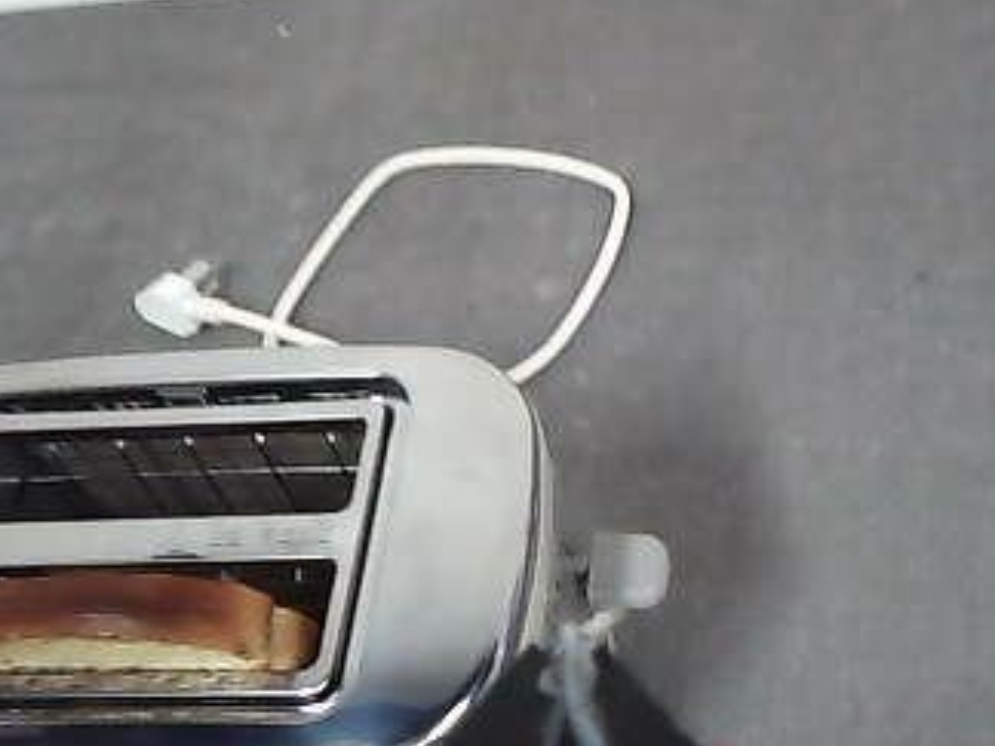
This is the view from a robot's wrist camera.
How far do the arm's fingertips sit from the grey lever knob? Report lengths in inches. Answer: 12.3
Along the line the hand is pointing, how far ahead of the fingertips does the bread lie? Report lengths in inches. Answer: 8.0
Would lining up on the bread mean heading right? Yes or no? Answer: no
